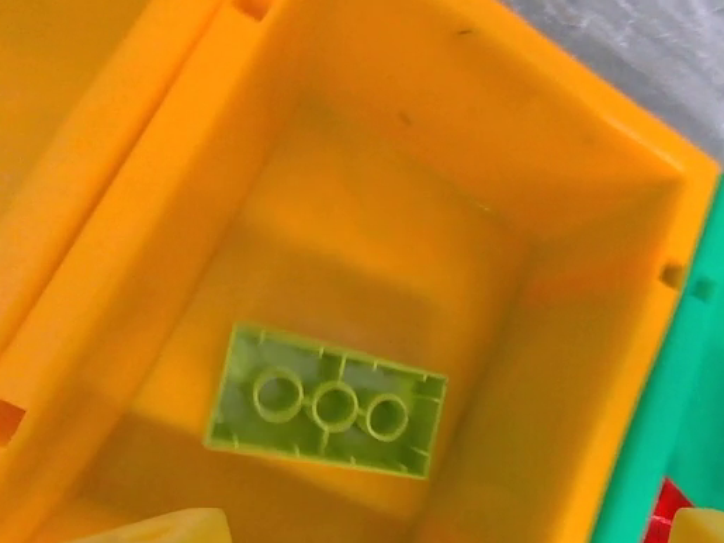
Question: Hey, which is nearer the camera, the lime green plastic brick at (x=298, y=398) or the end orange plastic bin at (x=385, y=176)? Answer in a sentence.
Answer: Comparing the lime green plastic brick at (x=298, y=398) with the end orange plastic bin at (x=385, y=176), the nearer to the camera is the lime green plastic brick.

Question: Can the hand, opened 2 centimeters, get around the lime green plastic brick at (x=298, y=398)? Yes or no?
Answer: No.

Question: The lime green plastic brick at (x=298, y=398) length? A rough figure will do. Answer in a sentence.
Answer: From one end to the other, the lime green plastic brick at (x=298, y=398) is roughly 6 centimeters.

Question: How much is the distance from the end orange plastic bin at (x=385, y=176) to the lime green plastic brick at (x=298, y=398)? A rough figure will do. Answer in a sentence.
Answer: The vector from the end orange plastic bin at (x=385, y=176) to the lime green plastic brick at (x=298, y=398) has a length of 8 centimeters.

